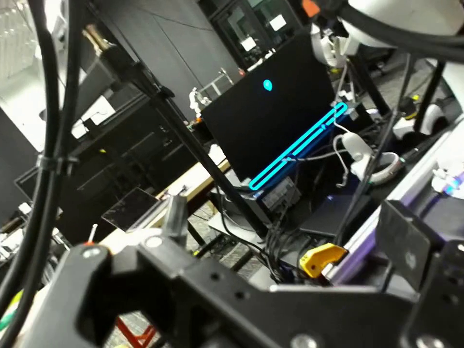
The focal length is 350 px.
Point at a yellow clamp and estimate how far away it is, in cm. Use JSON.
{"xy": [328, 253], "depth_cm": 59.4}
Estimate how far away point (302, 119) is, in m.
0.974
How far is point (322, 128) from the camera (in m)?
0.950
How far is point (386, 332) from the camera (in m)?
0.082
